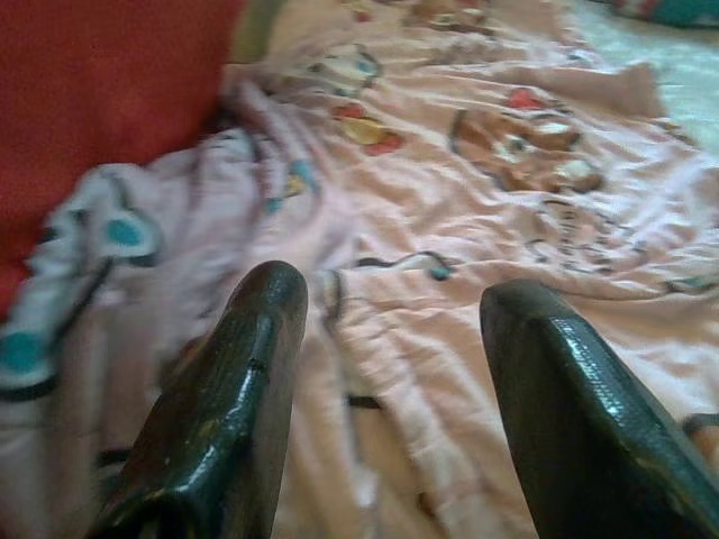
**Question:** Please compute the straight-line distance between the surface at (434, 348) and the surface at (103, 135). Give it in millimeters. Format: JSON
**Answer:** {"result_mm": 335}

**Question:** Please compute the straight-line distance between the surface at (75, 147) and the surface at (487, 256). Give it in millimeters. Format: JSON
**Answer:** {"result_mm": 387}

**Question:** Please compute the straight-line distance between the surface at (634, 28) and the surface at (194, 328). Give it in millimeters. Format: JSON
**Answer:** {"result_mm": 1202}

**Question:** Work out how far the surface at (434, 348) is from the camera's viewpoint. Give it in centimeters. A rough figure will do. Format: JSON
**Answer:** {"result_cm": 38}

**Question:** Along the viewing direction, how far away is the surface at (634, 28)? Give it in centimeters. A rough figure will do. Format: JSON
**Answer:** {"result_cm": 104}

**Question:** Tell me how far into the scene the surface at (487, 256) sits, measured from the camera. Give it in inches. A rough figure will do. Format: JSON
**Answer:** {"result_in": 19}

